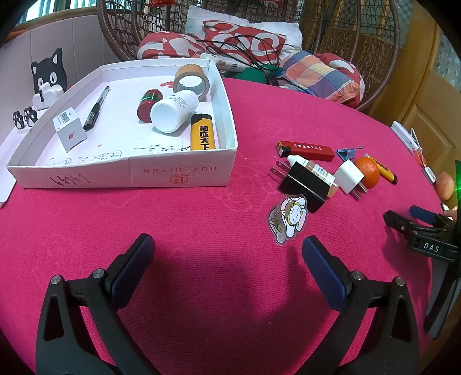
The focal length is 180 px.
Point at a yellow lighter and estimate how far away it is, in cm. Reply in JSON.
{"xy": [202, 135], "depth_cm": 16.7}
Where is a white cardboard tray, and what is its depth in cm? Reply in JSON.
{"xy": [179, 172], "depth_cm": 12.7}
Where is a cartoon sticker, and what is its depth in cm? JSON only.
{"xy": [288, 220], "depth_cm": 12.5}
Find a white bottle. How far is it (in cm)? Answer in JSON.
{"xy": [172, 114], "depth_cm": 15.8}
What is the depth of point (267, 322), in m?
0.091
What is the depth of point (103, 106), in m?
0.204
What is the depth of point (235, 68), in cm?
37.8
